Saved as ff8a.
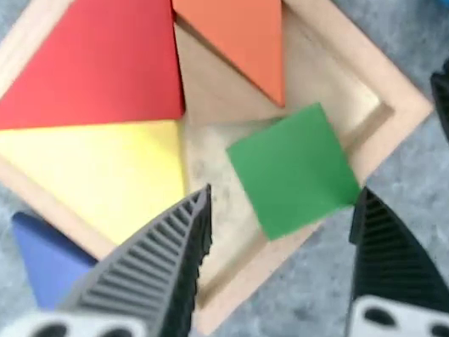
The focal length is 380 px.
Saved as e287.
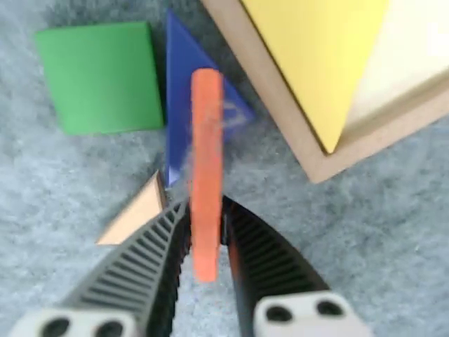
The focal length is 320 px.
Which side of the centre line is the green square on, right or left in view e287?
Left.
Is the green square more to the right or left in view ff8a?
Right.
